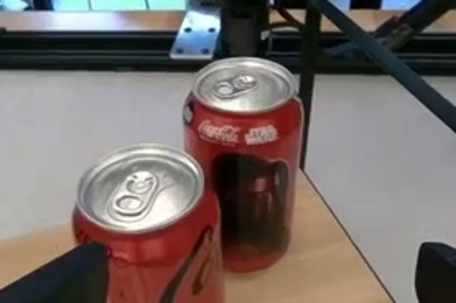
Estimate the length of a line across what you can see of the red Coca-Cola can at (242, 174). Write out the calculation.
Real size ≈ 12.7 cm
Endpoints: (242, 58), (242, 270)
Size in pixels = 270 − 58 = 212 px
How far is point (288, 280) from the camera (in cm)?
32.5
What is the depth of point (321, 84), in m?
0.592
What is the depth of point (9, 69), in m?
0.656
